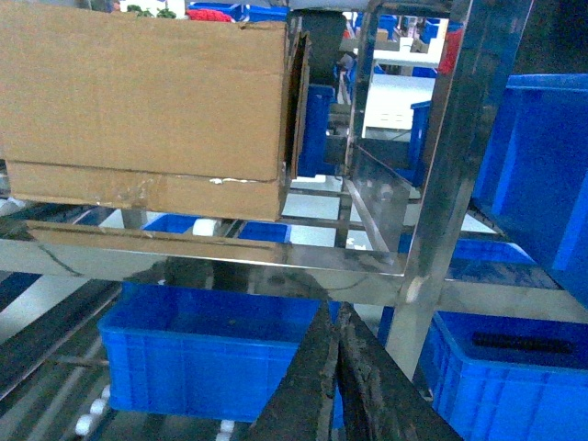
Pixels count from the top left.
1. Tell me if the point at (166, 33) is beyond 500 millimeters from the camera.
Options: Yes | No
No
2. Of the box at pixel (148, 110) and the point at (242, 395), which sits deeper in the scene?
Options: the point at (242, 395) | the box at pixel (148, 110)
the point at (242, 395)
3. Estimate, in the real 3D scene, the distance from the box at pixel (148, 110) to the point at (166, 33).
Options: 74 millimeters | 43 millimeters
74 millimeters
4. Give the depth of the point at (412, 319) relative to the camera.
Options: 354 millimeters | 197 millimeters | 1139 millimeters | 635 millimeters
354 millimeters
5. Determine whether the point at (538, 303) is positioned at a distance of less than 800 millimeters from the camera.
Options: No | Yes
Yes
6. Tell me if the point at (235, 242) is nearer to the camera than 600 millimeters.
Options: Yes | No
Yes
